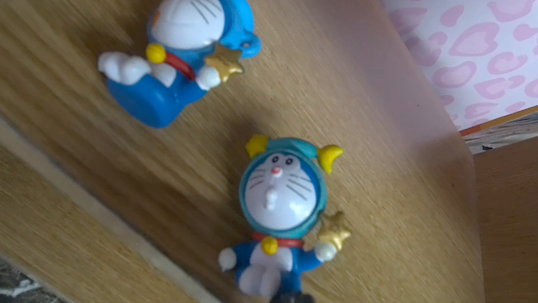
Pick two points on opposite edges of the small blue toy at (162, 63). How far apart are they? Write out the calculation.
Real span ~ 4.8 cm
Edge pixels: (114, 98), (248, 3)
Span in pixels = sqrt((248 - 114)**2 + (98 - 3)**2) = 164 px
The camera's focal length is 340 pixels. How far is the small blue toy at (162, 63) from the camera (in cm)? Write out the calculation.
Distance from the camera = focal length * real span / span in pixels = 340 * 4.8 / 164 = 10.0 cm
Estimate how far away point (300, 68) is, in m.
0.173
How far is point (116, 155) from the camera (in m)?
0.093
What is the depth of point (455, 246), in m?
0.243
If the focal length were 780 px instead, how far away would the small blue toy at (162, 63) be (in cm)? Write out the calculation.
Distance from the camera = focal length * real span / span in pixels = 780 * 4.8 / 164 = 22.8 cm
